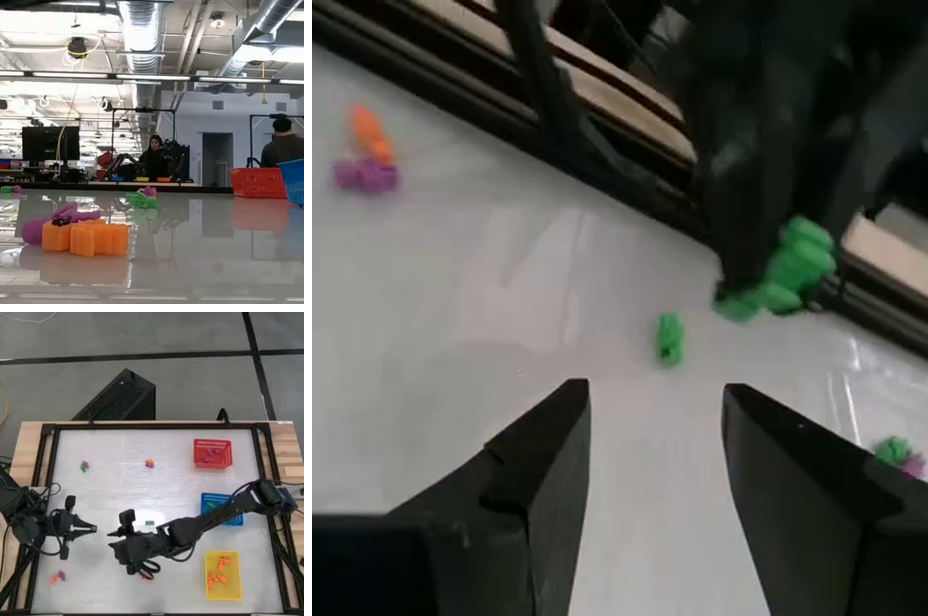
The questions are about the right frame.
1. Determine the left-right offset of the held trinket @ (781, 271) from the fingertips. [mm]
33 right
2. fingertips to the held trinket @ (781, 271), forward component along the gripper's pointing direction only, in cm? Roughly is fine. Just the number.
4
